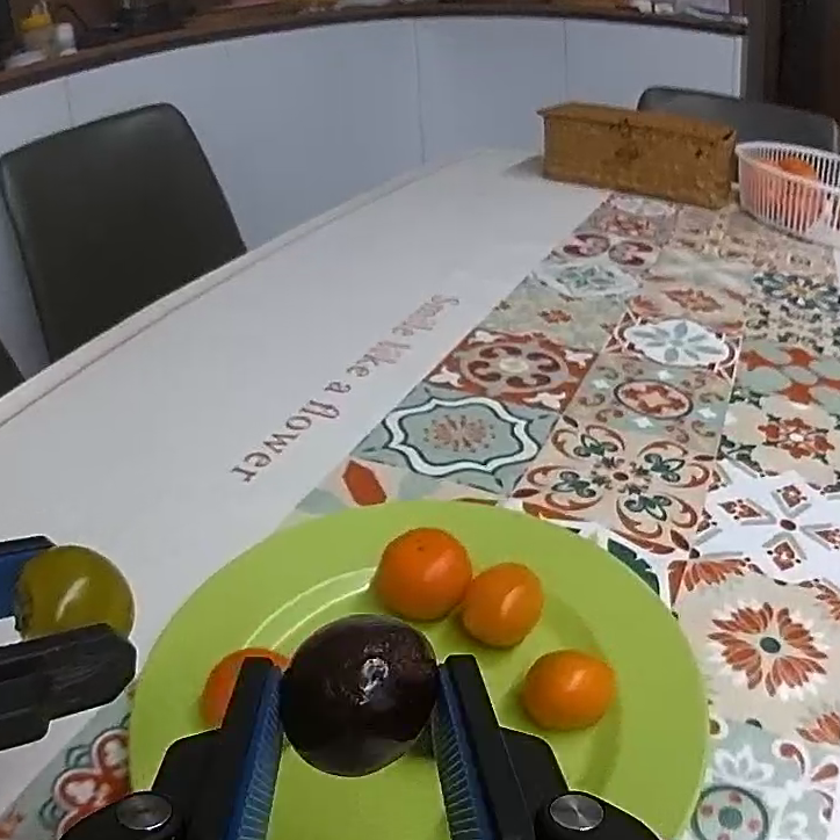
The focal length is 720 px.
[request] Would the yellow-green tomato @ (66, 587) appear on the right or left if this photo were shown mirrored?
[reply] Right
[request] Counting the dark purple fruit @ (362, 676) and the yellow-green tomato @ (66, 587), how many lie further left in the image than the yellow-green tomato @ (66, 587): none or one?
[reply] None
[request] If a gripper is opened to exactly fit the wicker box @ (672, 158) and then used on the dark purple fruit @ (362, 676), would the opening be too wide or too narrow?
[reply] Too wide
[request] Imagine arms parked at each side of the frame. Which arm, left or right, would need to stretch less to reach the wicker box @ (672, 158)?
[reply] Right
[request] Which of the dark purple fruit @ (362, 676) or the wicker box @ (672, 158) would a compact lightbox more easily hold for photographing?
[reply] The dark purple fruit
